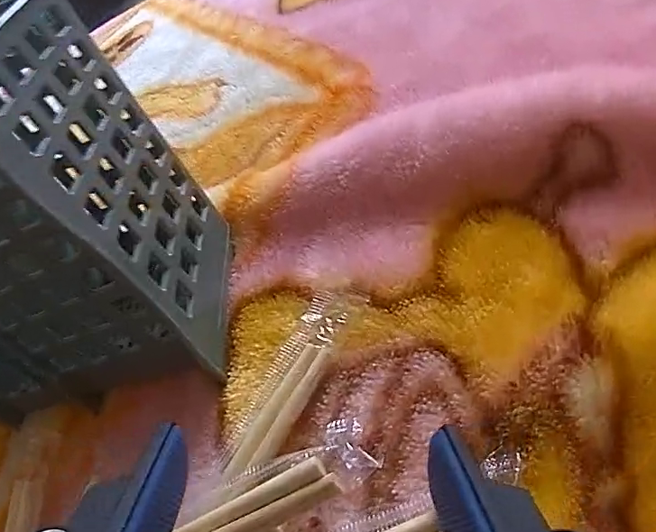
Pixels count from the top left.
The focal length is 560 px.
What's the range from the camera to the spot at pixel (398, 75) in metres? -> Approximately 0.234 metres.
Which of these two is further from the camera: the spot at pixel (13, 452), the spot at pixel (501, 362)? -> Probably the spot at pixel (13, 452).
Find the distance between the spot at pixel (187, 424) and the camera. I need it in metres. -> I'd say 0.169 metres.
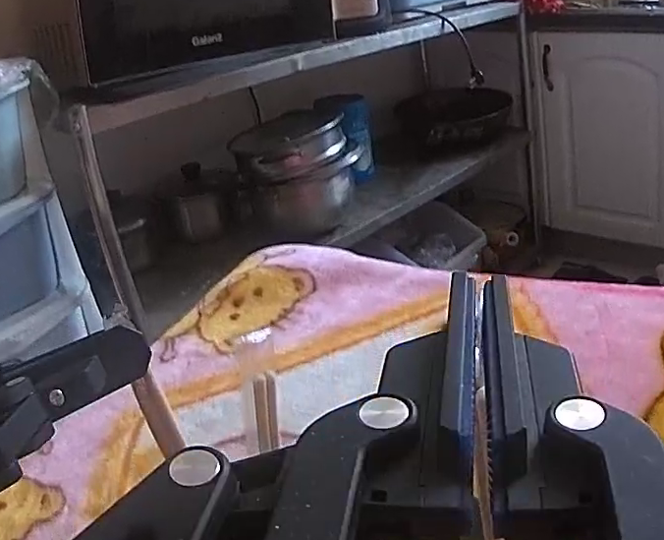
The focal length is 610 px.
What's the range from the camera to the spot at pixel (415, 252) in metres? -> Approximately 1.347 metres.
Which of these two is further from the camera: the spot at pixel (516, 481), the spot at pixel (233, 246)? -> Probably the spot at pixel (233, 246).
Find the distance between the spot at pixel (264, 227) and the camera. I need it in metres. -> I'd say 1.178 metres.
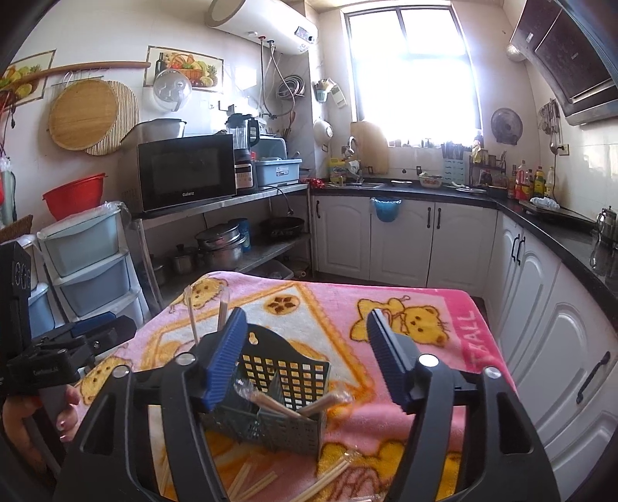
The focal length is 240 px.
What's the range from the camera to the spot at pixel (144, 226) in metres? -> Approximately 0.692 metres.
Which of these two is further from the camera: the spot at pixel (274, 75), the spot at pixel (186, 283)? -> Probably the spot at pixel (274, 75).
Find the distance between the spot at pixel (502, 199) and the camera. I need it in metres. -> I'd say 1.083 metres.
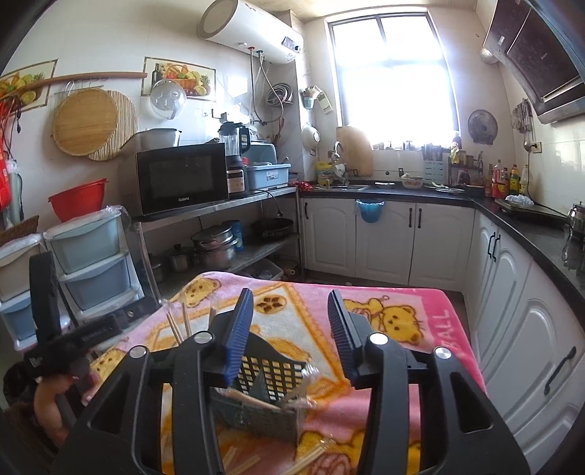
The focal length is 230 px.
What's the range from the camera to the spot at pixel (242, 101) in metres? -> Approximately 1.524 metres.
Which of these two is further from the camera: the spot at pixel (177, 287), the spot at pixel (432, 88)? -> Probably the spot at pixel (432, 88).
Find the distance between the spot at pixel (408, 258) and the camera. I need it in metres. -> I'd say 1.364 metres.
